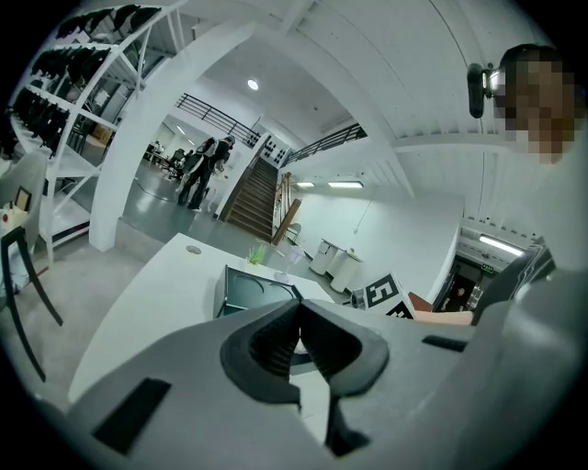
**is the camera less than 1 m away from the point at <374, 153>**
No.

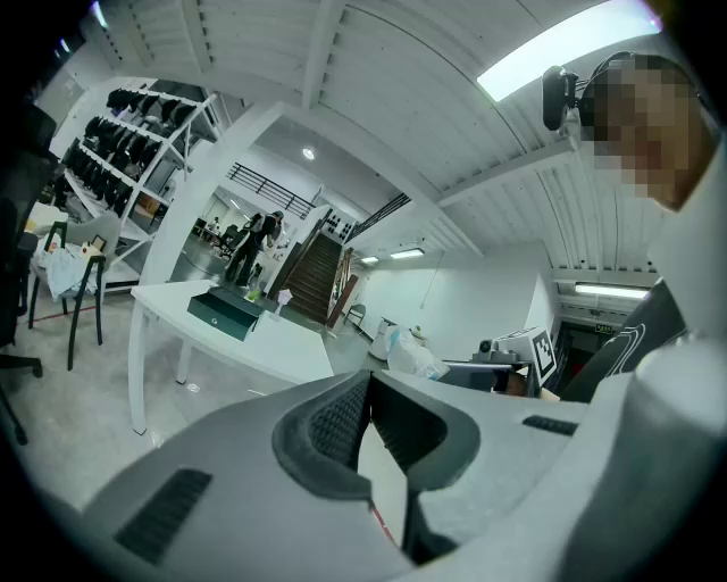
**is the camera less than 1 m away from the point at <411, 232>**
No.

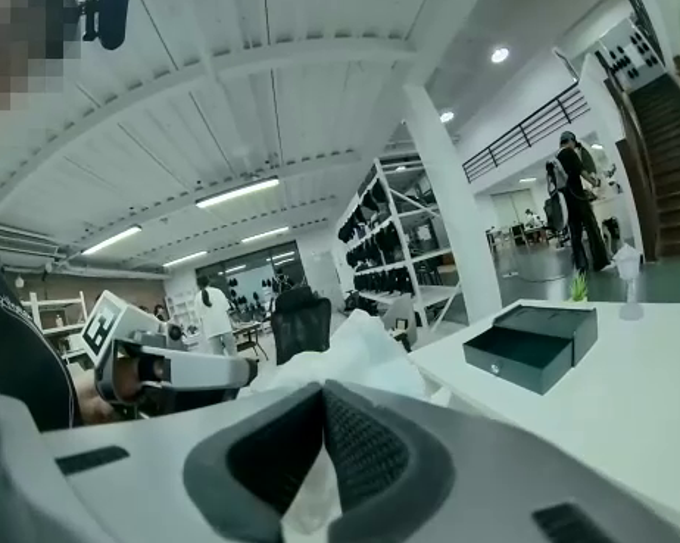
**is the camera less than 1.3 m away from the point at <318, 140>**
No.

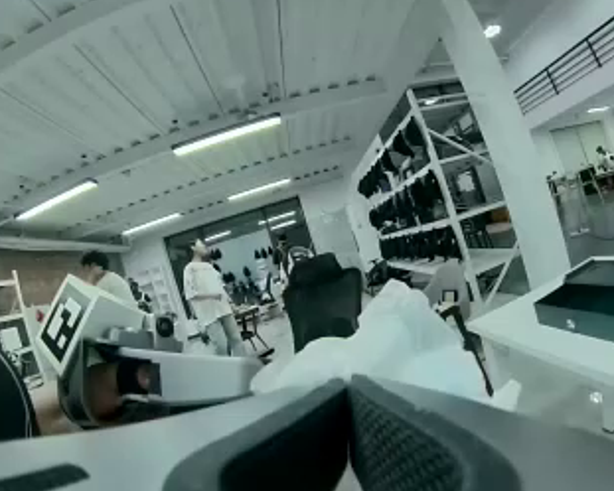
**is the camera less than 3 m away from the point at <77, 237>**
No.

